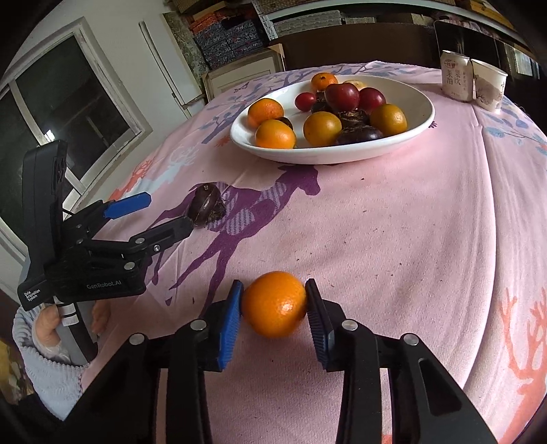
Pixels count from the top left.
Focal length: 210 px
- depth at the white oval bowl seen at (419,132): 13.1 centimetres
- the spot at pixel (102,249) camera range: 10.9 centimetres
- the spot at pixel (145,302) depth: 16.5 centimetres
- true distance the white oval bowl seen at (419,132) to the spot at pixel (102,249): 26.0 centimetres
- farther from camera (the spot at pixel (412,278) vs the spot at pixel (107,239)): the spot at pixel (107,239)
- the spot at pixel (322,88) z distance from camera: 26.3 centimetres
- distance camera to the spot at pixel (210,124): 40.1 centimetres
